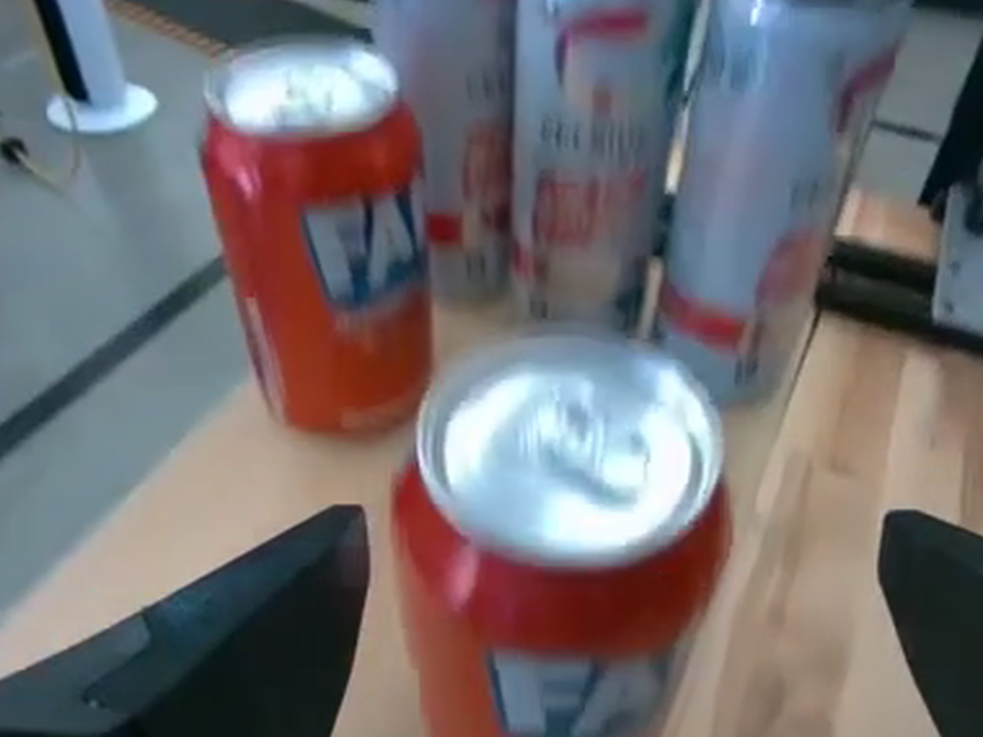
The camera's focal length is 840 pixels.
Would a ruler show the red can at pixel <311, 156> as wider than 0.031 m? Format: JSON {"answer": true}
